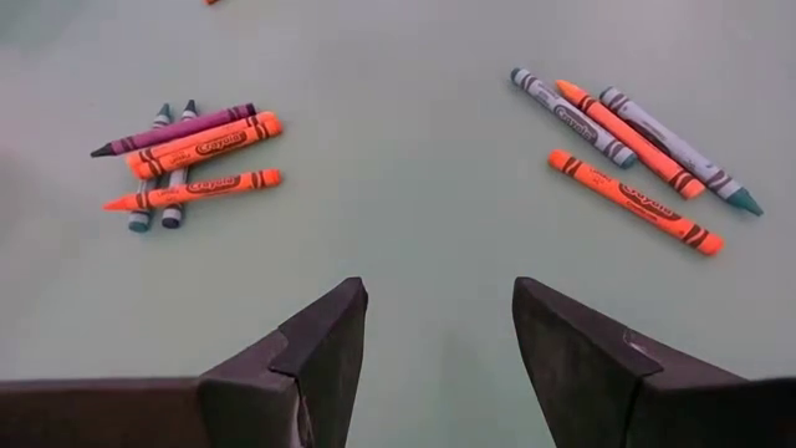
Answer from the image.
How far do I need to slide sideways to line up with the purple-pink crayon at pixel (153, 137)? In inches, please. 6.1 in left.
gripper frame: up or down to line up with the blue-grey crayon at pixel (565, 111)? Up.
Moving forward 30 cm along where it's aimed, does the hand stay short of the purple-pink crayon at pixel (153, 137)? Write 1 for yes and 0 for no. 0
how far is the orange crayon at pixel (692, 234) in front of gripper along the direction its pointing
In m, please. 0.070 m.
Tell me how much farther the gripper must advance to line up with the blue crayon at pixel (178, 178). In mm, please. 126 mm.
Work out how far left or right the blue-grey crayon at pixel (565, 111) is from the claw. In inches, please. 3.0 in right.
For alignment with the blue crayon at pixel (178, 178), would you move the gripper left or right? Left.
